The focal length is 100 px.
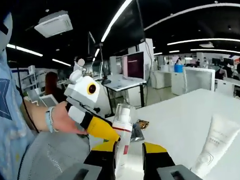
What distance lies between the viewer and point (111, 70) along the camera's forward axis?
5.00 meters

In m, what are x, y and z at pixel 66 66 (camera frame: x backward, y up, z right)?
(-3.987, 1.166, -2.565)

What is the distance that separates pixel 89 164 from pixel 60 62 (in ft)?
16.42

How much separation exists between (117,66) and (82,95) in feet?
15.99

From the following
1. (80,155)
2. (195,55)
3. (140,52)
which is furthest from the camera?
(195,55)

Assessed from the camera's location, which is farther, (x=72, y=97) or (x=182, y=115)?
(x=182, y=115)

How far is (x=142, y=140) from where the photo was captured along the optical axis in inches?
12.21

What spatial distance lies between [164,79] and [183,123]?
3.40 metres

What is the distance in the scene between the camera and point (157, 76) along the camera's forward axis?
3.35 meters

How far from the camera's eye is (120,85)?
742mm

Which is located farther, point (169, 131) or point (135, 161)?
point (169, 131)

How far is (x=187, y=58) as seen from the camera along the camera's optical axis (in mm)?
4204

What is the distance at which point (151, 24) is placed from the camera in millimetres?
2963

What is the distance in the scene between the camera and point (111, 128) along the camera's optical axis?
12.5cm

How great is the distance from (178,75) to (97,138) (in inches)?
113.87

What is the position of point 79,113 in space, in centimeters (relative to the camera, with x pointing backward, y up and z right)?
(-14.4, -3.7, -6.7)

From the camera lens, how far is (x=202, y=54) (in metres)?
3.31

